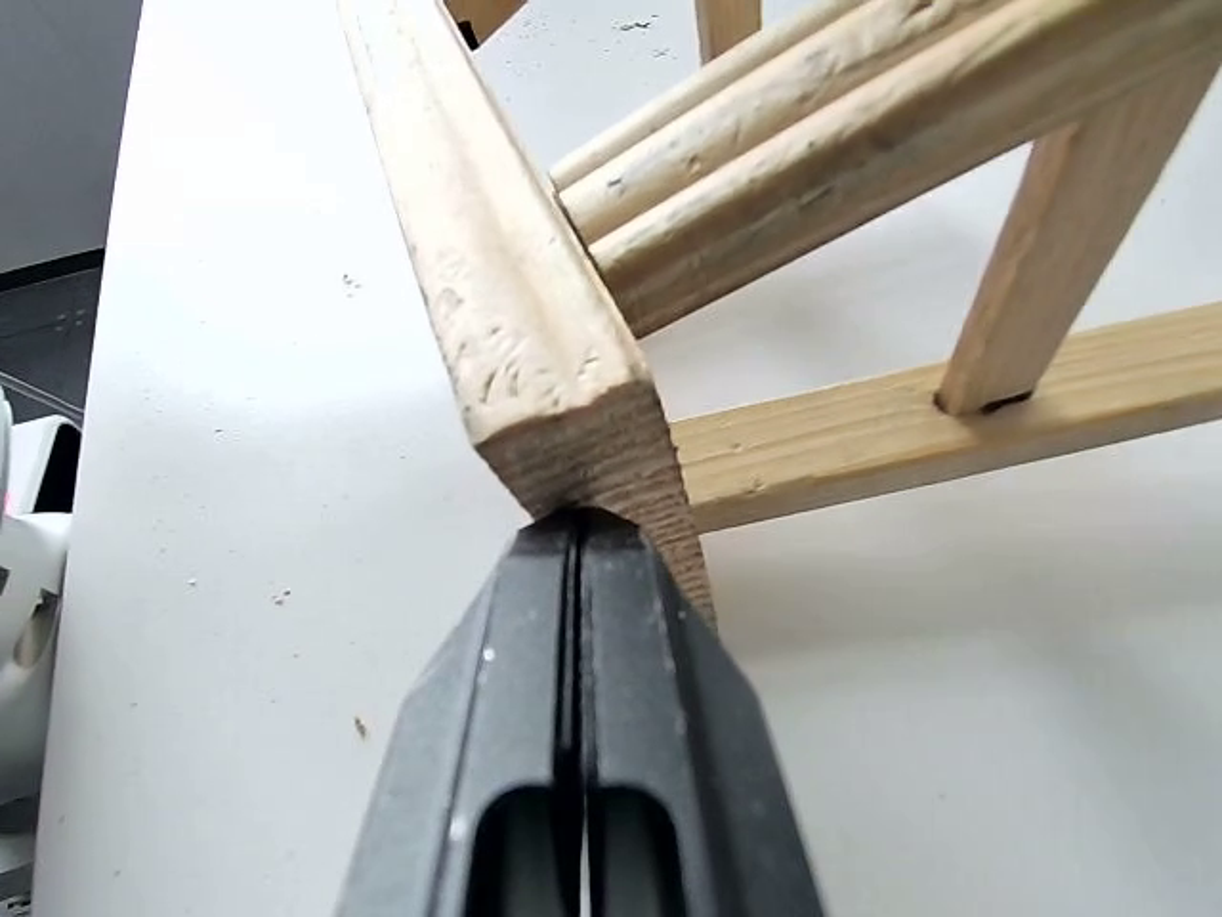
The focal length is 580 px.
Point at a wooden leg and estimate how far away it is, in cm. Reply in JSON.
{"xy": [554, 386], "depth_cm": 8.0}
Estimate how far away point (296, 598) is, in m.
0.20
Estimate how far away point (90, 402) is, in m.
0.26
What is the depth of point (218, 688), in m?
0.19
